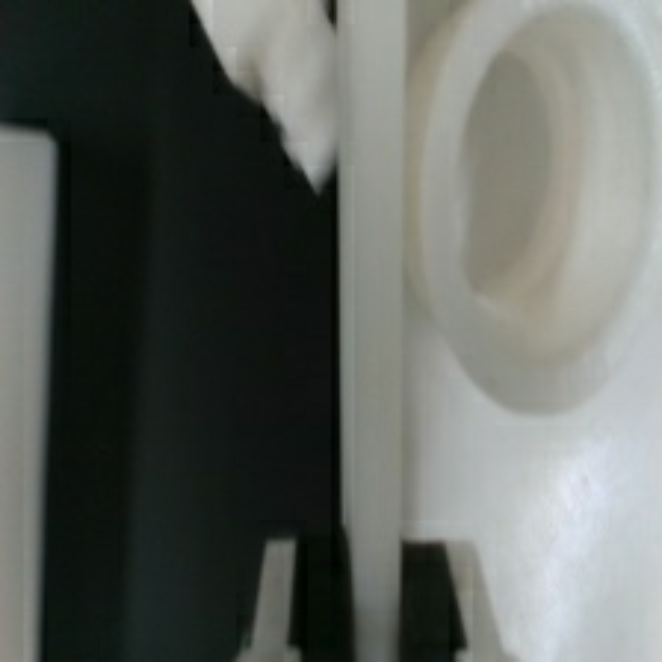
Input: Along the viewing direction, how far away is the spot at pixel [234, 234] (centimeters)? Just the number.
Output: 15.4
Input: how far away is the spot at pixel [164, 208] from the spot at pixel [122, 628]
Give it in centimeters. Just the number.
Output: 8.6
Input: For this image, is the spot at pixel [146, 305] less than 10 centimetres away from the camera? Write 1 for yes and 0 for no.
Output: 0
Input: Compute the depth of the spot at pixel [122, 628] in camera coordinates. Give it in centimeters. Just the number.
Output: 16.8
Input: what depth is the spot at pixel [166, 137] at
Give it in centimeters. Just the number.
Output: 15.2
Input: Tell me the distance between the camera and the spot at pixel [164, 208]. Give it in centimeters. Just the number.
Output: 15.4
